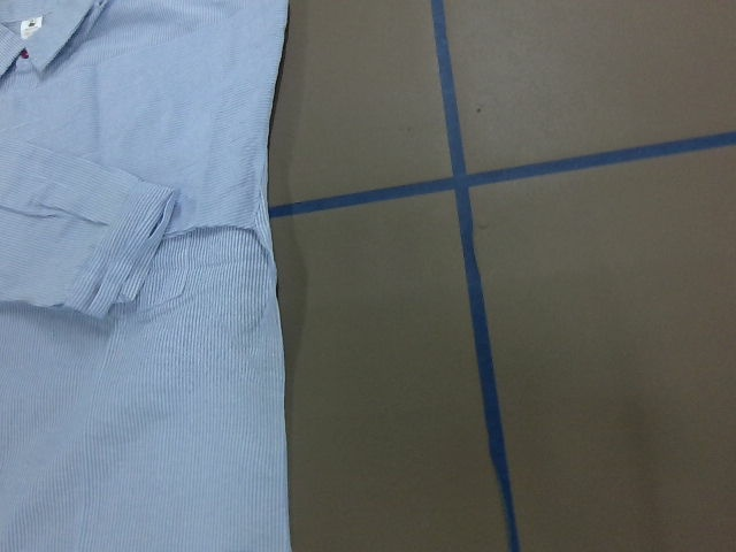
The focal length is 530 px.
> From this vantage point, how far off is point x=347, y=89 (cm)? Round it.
43
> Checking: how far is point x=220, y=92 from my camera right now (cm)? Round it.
46
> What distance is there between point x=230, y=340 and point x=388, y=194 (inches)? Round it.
6
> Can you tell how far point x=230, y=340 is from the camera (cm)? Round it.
39
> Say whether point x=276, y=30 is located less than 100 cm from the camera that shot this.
Yes.
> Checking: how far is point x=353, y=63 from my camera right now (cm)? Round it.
44
